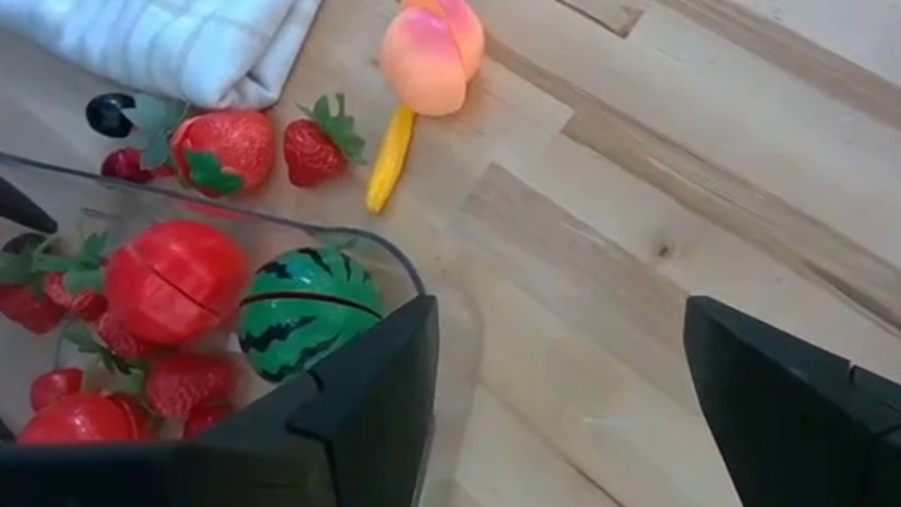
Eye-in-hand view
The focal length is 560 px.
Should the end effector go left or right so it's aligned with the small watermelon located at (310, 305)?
Left.
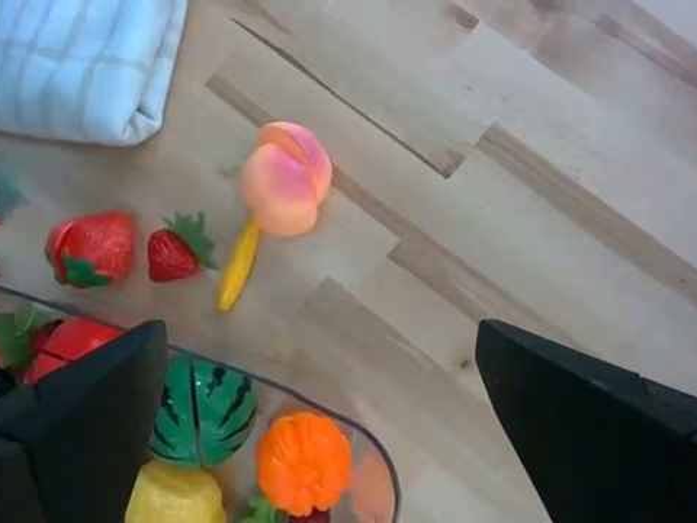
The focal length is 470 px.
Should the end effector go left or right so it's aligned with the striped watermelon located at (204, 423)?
Left.
